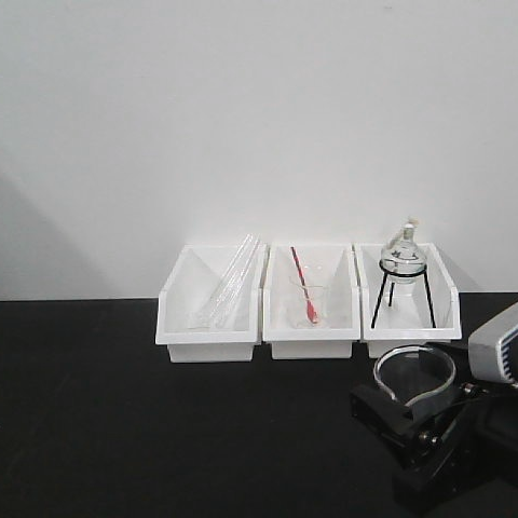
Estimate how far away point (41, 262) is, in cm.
101.3
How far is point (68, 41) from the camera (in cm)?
85.7
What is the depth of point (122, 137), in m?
0.928
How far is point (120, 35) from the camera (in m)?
0.859
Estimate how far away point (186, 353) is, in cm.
85.1
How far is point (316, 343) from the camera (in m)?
0.847
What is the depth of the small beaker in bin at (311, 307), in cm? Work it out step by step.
Edges: (292, 307), (330, 307)
True span ≈ 7.0 cm
Span in pixels = 330 − 292 = 38 px
Focal length ≈ 530 px
Distance = focal length × true span ÷ span in pixels = 530 × 7.0 ÷ 38 = 97.6 cm
